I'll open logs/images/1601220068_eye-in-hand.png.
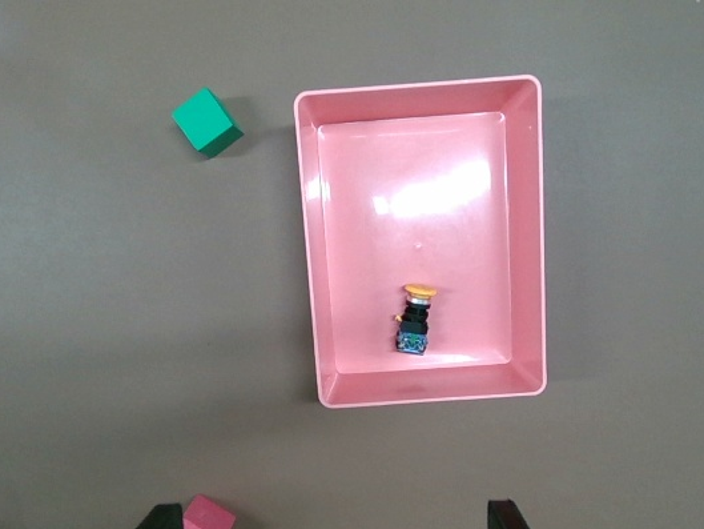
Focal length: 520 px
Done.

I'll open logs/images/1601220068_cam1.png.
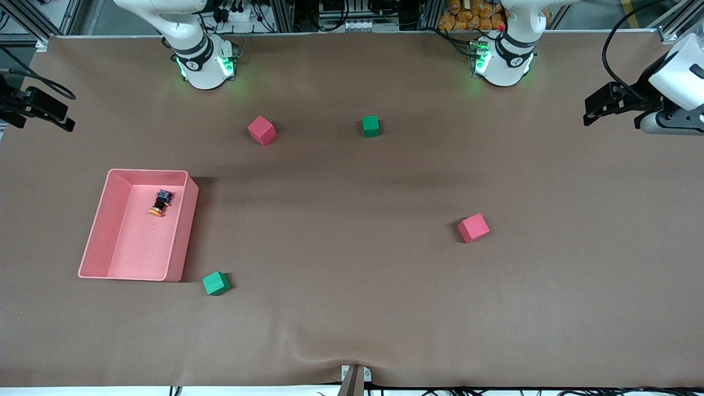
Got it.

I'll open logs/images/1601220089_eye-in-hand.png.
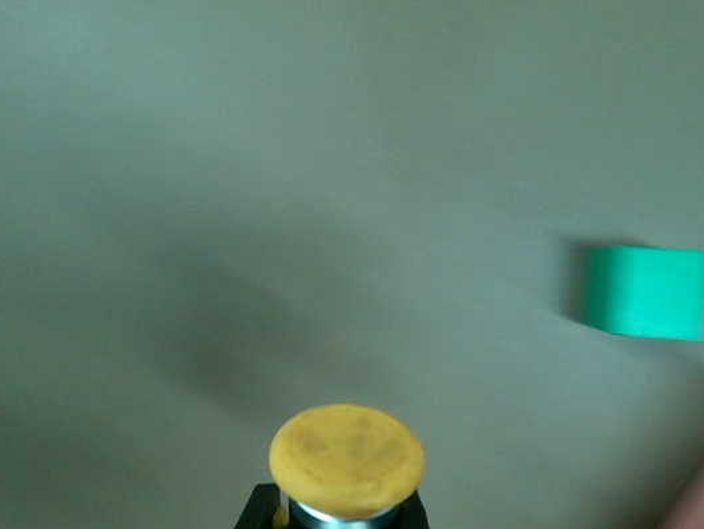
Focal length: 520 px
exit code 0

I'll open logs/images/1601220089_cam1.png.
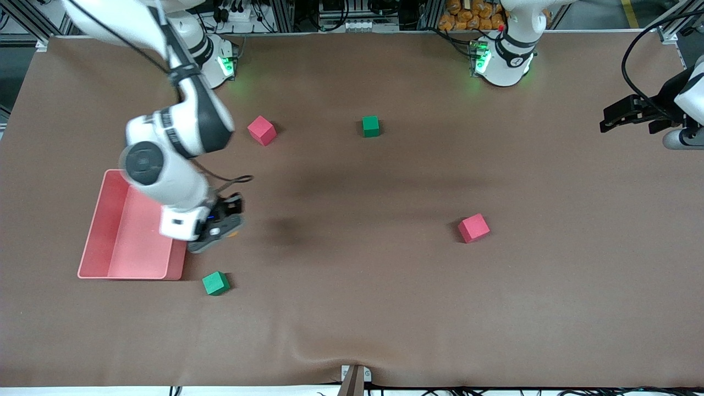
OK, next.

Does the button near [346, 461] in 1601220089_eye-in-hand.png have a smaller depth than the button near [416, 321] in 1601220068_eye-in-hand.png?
Yes.
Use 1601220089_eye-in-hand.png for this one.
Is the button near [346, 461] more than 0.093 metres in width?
No.
